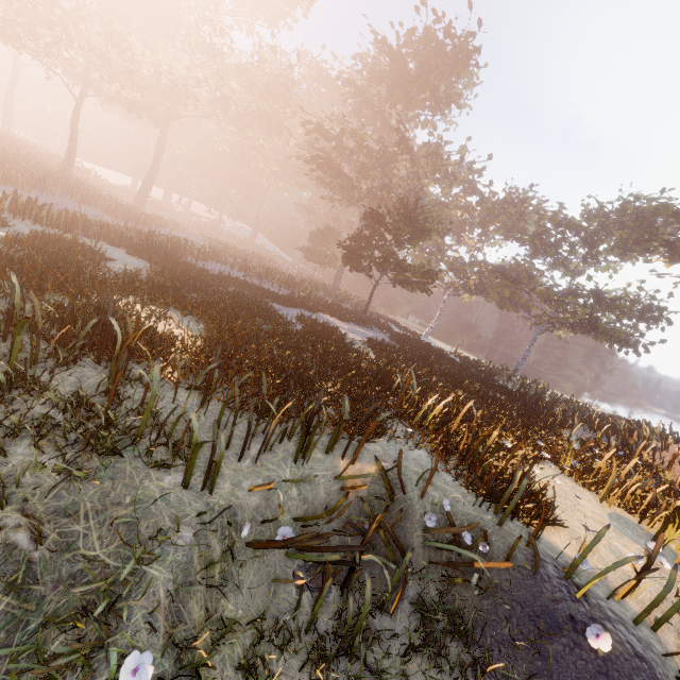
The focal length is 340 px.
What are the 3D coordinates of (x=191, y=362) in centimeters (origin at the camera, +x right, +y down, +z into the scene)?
(-279, 43, 639)

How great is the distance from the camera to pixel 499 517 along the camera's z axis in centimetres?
593

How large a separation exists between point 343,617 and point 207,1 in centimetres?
5272

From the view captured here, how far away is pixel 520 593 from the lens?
4965 millimetres

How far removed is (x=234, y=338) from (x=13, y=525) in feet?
21.4

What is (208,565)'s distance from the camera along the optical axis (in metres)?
3.43

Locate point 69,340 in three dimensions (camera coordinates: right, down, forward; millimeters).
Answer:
(-4554, 9, 5727)

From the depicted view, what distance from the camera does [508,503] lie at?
20.8 feet

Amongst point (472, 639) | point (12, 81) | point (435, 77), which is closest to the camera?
point (472, 639)

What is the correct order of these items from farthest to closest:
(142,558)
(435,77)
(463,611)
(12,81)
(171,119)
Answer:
(12,81), (171,119), (435,77), (463,611), (142,558)

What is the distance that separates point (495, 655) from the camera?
4.57 metres

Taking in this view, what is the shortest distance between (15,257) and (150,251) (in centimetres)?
1046

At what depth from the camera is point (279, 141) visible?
178 ft

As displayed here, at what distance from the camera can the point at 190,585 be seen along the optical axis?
2.98 meters

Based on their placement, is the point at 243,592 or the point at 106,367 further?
the point at 106,367

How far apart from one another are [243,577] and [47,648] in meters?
1.89

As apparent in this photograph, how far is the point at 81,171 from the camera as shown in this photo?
48.9 meters

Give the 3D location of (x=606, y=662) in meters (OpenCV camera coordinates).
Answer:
(3.35, 4.05, 4.27)

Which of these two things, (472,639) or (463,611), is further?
(463,611)

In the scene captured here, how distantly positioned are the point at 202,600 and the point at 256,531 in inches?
39.4

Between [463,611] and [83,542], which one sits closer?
[83,542]

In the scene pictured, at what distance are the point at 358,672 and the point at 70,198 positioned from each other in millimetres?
35312

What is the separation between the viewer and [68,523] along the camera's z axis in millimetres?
3139
